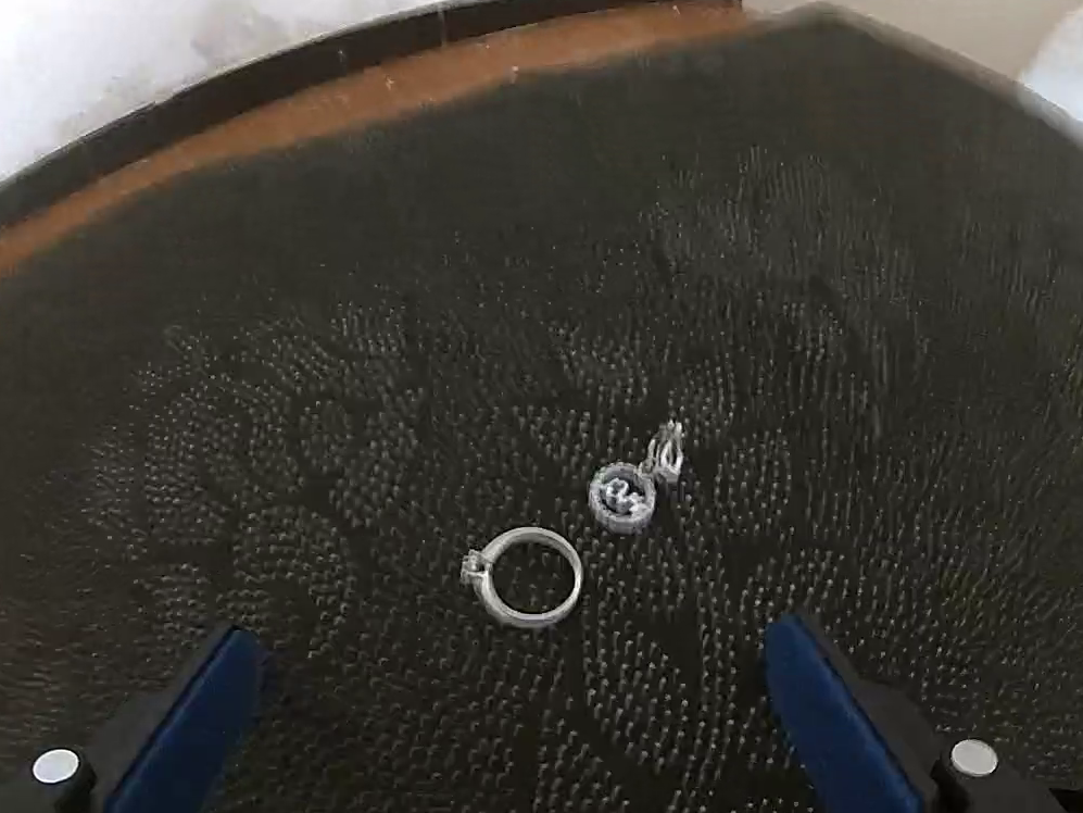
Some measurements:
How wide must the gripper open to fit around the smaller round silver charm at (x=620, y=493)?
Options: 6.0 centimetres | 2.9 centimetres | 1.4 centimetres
1.4 centimetres
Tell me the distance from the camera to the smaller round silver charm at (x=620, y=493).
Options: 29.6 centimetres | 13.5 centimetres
13.5 centimetres
